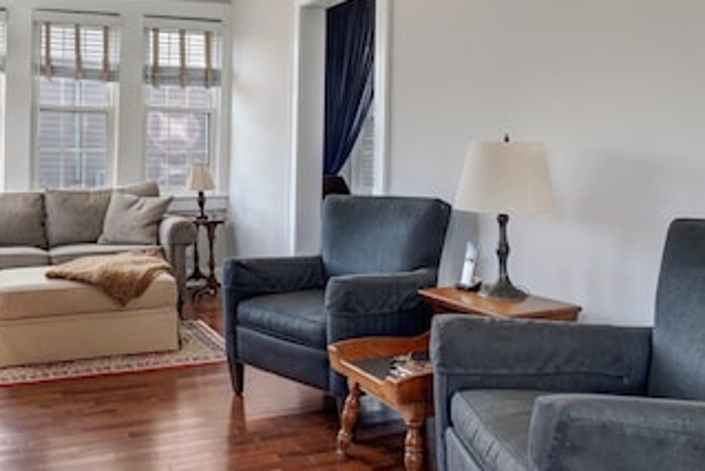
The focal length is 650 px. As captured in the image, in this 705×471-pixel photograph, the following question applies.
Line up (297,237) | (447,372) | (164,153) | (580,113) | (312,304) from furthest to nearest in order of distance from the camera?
(164,153) → (297,237) → (312,304) → (580,113) → (447,372)

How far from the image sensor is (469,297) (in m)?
2.76

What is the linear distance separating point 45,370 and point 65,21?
338cm

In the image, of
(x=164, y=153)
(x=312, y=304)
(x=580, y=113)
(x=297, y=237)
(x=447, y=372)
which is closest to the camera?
(x=447, y=372)

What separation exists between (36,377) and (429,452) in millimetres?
1984

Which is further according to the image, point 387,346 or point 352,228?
point 352,228

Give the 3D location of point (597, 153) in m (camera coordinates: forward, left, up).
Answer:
(2.60, -0.88, 0.32)

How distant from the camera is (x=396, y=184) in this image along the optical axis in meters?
3.72

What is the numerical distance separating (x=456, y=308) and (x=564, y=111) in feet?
2.90

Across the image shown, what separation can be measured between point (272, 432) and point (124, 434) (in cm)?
62

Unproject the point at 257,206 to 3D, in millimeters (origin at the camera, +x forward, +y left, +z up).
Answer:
(5469, 811, 245)

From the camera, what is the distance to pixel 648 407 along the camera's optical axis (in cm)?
151

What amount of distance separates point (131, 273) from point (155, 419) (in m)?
1.03

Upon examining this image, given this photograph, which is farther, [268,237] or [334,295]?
[268,237]

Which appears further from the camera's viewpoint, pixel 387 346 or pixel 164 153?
pixel 164 153

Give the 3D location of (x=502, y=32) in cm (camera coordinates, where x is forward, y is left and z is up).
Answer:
(297, -65, 91)

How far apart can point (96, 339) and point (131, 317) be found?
0.23 m

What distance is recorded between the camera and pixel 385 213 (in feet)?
11.0

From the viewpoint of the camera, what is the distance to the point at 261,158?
538 cm

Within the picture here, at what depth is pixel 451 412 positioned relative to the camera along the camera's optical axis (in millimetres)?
2067

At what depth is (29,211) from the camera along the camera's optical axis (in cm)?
495

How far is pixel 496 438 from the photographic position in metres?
1.80

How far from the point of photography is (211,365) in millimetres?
3671
